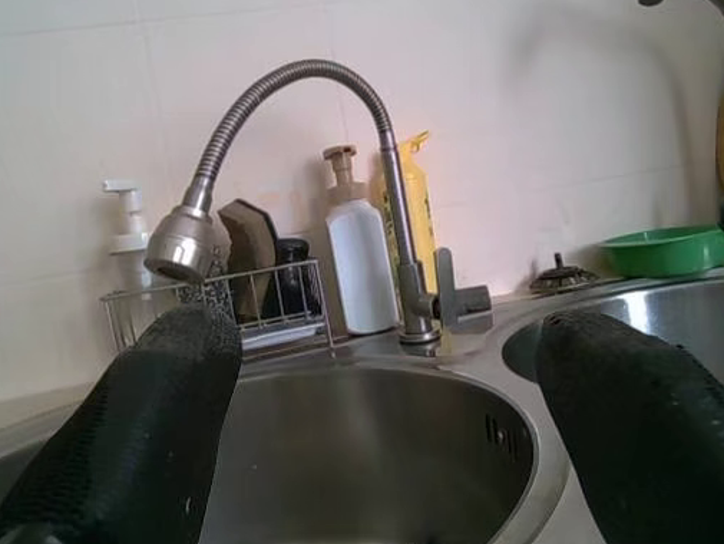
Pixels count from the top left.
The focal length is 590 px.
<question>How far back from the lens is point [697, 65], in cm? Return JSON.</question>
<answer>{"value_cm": 77.1}</answer>
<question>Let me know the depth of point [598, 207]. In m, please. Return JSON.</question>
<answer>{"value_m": 0.733}</answer>
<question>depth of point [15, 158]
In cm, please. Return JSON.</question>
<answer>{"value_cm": 56.4}</answer>
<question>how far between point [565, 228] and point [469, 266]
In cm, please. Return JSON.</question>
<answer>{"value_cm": 13.8}</answer>
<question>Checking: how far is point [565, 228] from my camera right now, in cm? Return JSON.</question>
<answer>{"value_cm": 71.9}</answer>
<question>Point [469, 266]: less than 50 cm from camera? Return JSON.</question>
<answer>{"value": false}</answer>
